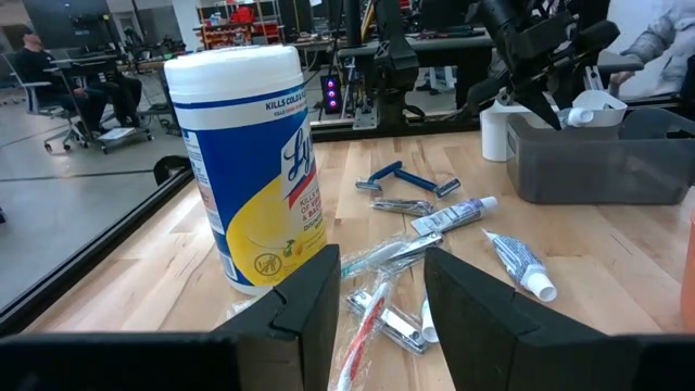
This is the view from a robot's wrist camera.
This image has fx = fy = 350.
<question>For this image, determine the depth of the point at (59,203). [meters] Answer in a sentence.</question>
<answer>In camera coordinates, the point at (59,203) has a depth of 2.16 metres.</answer>
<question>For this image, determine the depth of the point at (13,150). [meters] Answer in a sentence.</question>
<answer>In camera coordinates, the point at (13,150) has a depth of 3.01 metres.</answer>
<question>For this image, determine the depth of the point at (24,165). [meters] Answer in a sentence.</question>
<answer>In camera coordinates, the point at (24,165) has a depth of 2.72 metres.</answer>
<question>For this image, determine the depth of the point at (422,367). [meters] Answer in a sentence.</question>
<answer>In camera coordinates, the point at (422,367) has a depth of 0.21 metres.</answer>
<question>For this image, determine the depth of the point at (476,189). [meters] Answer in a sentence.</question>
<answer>In camera coordinates, the point at (476,189) has a depth of 0.39 metres.</answer>
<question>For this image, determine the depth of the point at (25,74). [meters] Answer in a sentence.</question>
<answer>In camera coordinates, the point at (25,74) has a depth of 2.77 metres.</answer>
